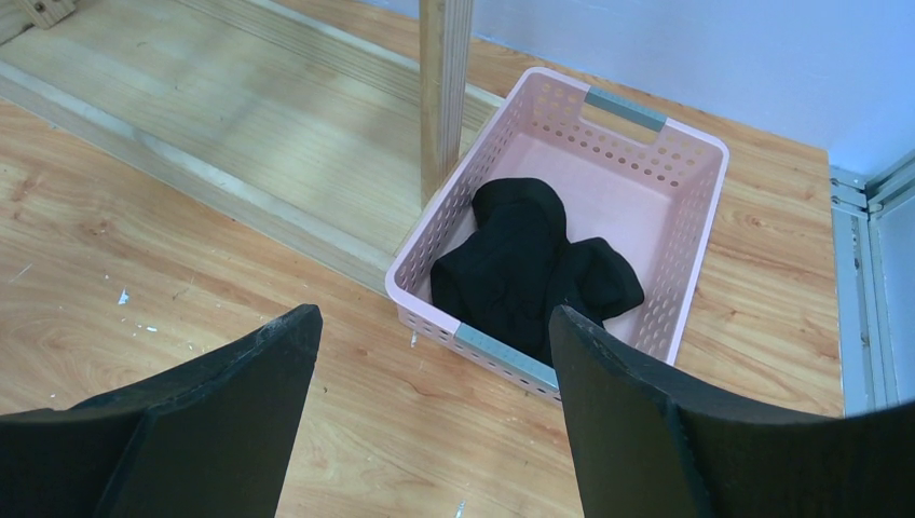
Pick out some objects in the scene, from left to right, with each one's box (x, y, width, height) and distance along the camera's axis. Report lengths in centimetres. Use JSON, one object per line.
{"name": "wooden frame", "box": [0, 0, 501, 292], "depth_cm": 50.0}
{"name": "pink plastic basket", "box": [386, 68, 342, 335], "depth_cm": 49.6}
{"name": "wooden frame", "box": [420, 0, 54, 205], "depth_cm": 26.9}
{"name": "black cloth", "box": [431, 178, 213, 188], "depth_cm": 37.8}

